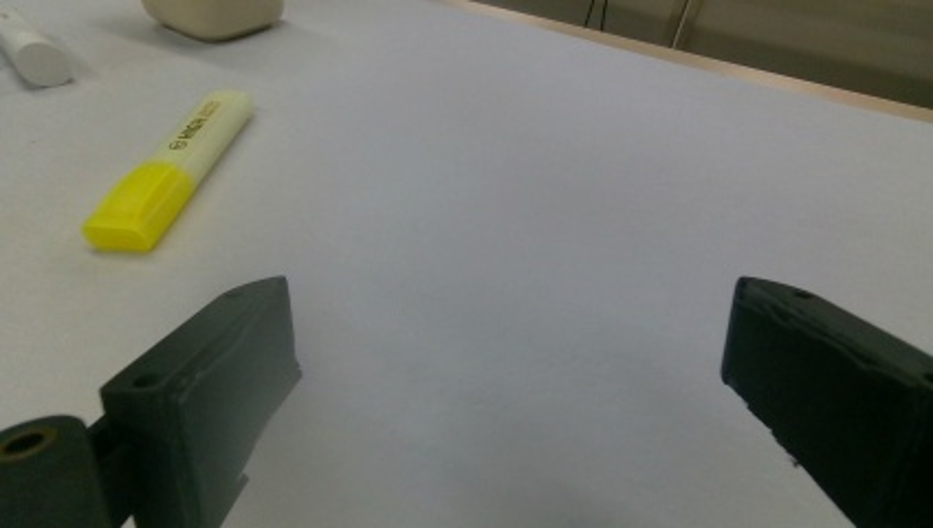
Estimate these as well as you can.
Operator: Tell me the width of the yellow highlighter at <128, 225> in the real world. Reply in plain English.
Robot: Measured across, the yellow highlighter at <128, 225> comes to 2.1 centimeters.
